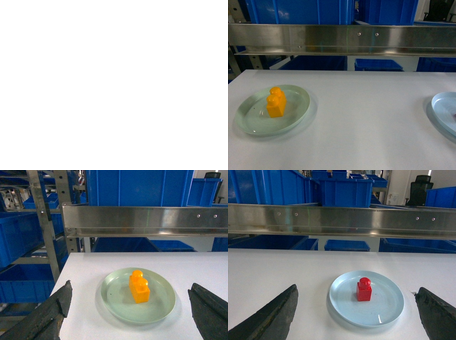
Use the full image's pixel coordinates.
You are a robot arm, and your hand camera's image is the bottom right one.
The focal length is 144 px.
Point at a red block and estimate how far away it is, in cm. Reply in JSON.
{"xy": [364, 290], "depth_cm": 33.6}
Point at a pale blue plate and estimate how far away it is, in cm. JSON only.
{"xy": [385, 308], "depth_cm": 33.6}
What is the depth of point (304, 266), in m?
0.483
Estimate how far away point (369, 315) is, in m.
0.319
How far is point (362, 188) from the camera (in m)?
0.872
